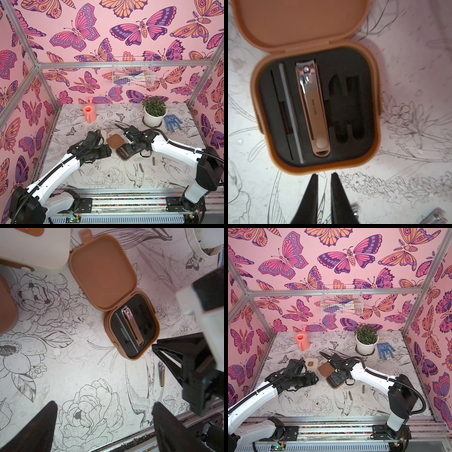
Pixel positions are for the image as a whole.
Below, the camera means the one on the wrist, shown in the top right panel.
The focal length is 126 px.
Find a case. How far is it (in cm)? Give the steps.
Pixel: (301, 21)
Opposite edges: (251, 89), (378, 74)
Span in the image = √((378 − 251)² + (89 − 74)²) = 128 px
Real span ≈ 10.9 cm
Depth = focal length × real span / span in the image = 126 × 10.9 / 128 = 10.7 cm
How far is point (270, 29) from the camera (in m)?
0.111
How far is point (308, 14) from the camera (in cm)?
11.0
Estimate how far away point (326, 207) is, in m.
0.155
